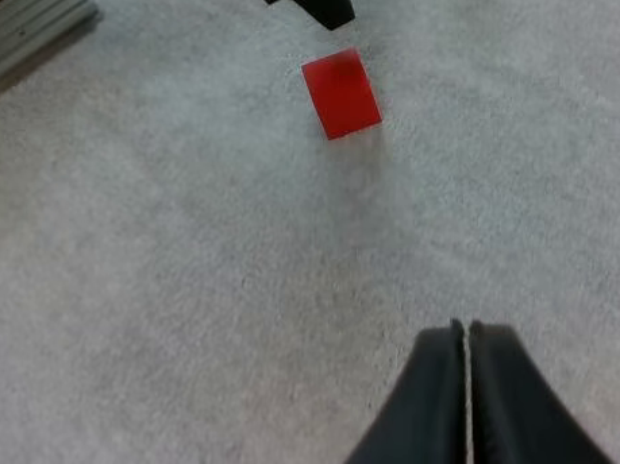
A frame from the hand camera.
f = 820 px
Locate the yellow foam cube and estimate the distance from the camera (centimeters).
no yellow foam cube in view
